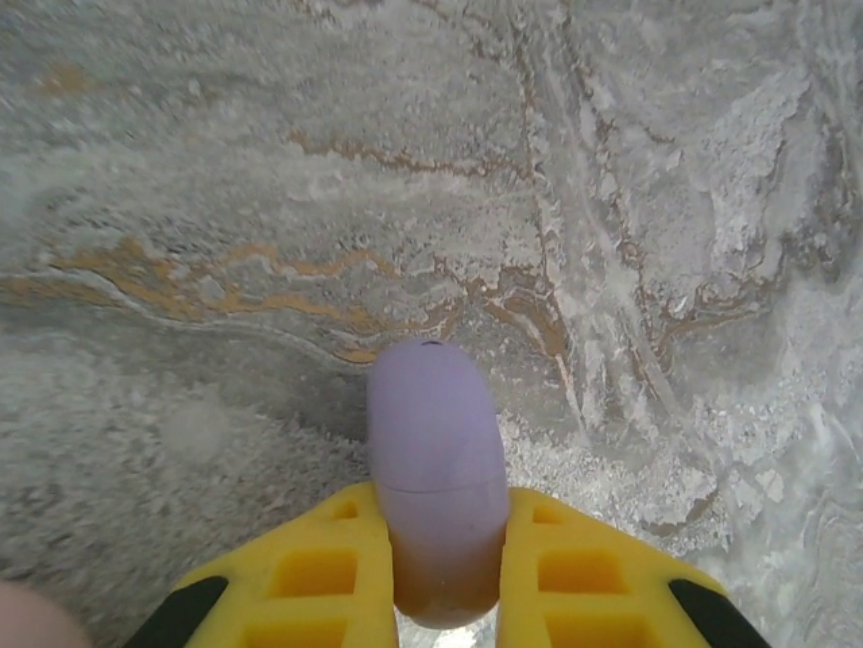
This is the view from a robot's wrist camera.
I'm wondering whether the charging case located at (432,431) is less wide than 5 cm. yep
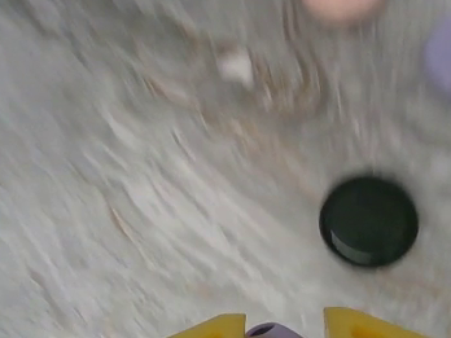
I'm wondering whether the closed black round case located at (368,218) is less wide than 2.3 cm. nope
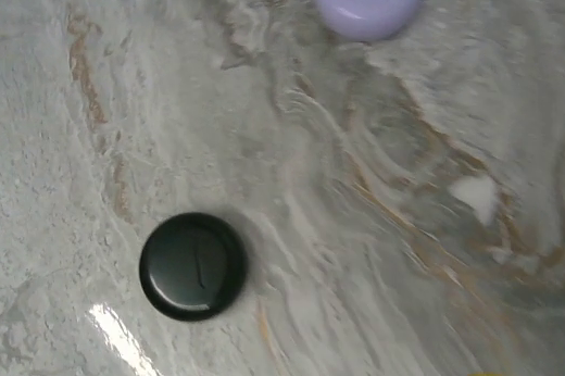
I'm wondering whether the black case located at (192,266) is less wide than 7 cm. yep
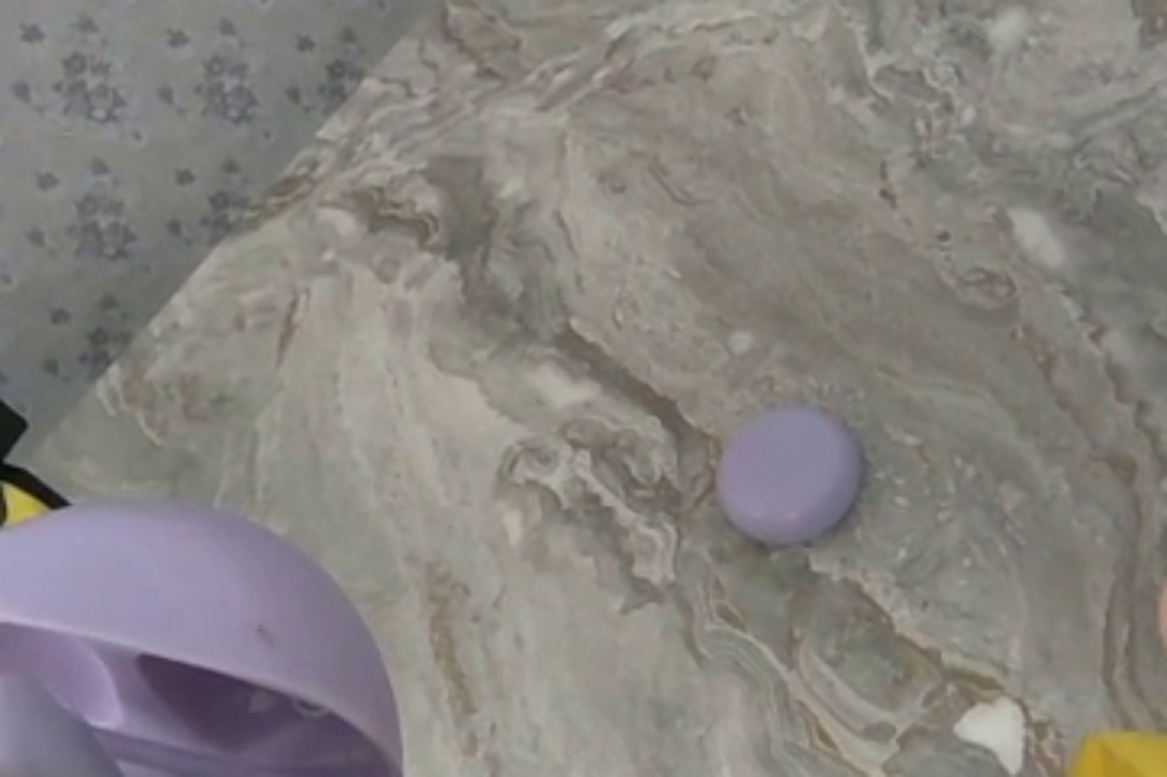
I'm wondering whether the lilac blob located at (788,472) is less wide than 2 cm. nope
